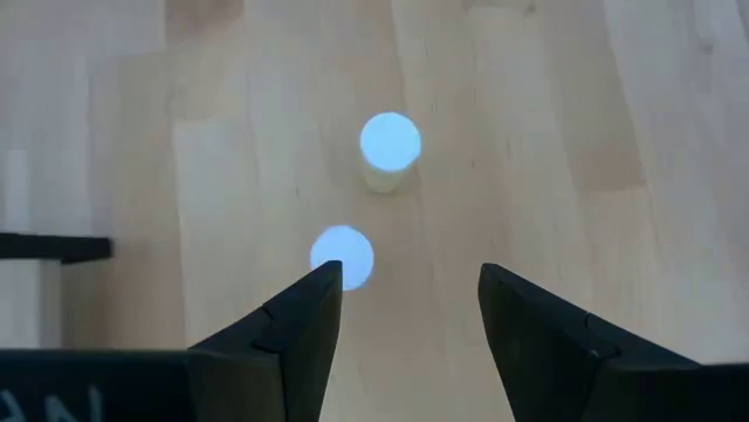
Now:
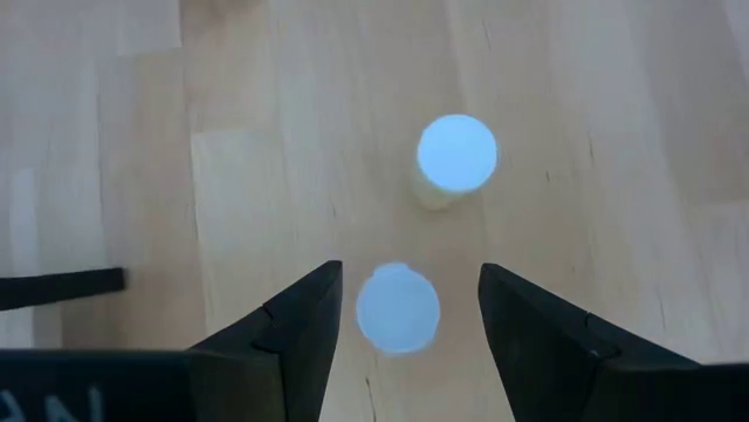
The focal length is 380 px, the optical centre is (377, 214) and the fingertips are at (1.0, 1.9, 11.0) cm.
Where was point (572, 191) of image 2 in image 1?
[492, 179]
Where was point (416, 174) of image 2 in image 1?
[361, 160]
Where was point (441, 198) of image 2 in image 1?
[384, 182]
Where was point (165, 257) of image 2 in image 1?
[148, 230]
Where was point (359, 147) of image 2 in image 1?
[315, 138]
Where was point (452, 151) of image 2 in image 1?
[384, 140]
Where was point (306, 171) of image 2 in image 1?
[271, 158]
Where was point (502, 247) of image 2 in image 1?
[435, 224]
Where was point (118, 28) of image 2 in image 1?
[110, 31]
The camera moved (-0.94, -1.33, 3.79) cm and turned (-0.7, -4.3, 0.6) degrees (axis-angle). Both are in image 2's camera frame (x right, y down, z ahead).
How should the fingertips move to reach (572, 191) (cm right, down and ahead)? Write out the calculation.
Match in image 1: (492, 179)
Lens distortion: small
Without the rotation = (492, 179) rotated by (0.7, 4.3, -0.6) degrees = (524, 172)
Disparity in x = 524 − 572 = -48 px
Pixels from centre = 524 − 377 = 147 px
Depth = (focal length × move right − pixels from centre × move ahead) / disparity = (380 × (-0.94) − 147 × 3.79) / (-48) = (-357.2 − 557.13) / (-48) = -914.33 / (-48) = 19.0 cm
Right of the camera = (x − centre x) × depth / focal length = (572 − 377) × 19.0 / 380 = 9.8 cm
Down from the camera = (y − centre y) × depth / focal length = (191 − 214) × 19.0 / 380 = -1.1 cm
Offset = (right, down, depth) − fingertips = (9.8, -1.1, 19.0) − (1.0, 1.9, 11.0) = (8.8, -3.0, 8.0) cm
Between the fingers? no
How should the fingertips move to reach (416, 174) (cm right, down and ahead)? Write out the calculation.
Match in image 1: (361, 160)
Lens distortion: small
Without the rotation = (361, 160) rotated by (0.7, 4.3, -0.6) degrees = (389, 155)
Disparity in x = 389 − 416 = -27 px
Pixels from centre = 389 − 377 = 12 px
Depth = (focal length × move right − pixels from centre × move ahead) / disparity = (380 × (-0.94) − 12 × 3.79) / (-27) = (-357.2 − 45.48) / (-27) = -402.68 / (-27) = 14.9 cm
Right of the camera = (x − centre x) × depth / focal length = (416 − 377) × 14.9 / 380 = 1.5 cm
Down from the camera = (y − centre y) × depth / focal length = (174 − 214) × 14.9 / 380 = -1.6 cm
Offset = (right, down, depth) − fingertips = (1.5, -1.6, 14.9) − (1.0, 1.9, 11.0) = (0.5, -3.5, 3.9) cm
Between the fingers? no
